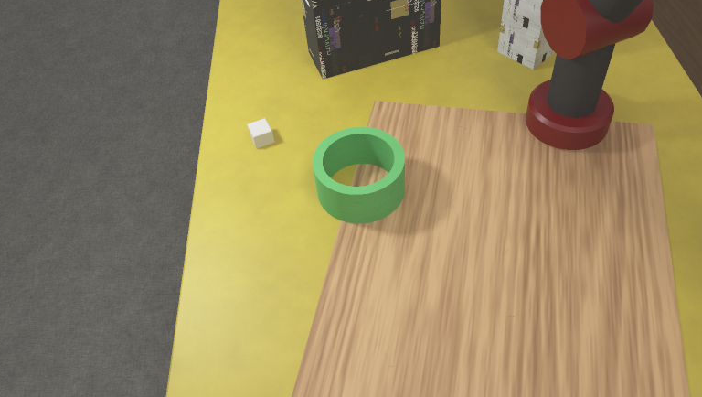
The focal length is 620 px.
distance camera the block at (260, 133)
around 73.0 centimeters
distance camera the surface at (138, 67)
around 207.0 centimeters
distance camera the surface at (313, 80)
around 81.8 centimeters
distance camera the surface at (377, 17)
around 77.4 centimeters
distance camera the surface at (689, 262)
around 60.1 centimeters
